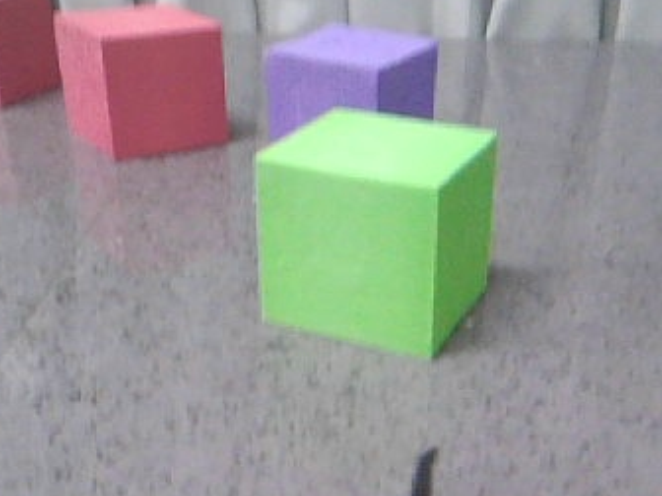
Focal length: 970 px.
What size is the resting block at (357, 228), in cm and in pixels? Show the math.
True span ≈ 8.1 cm
Edge pixels: (259, 214), (489, 247)
Apparent span = √((489 − 259)² + (247 − 214)²) = 232 px
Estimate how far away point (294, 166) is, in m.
0.30
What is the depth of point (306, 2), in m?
0.73
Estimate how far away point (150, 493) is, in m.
0.25
